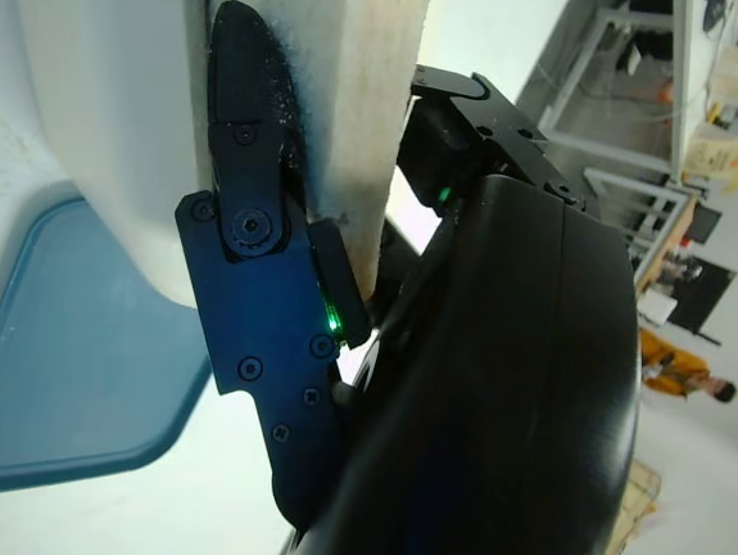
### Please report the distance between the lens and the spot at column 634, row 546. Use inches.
108.1 in

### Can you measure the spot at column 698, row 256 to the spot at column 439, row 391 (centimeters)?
455.6 cm

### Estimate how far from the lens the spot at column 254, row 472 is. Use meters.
0.499 m

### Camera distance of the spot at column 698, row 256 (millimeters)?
3497 mm

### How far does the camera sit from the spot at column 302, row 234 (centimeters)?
7.0 cm

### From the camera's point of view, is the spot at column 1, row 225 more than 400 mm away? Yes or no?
no

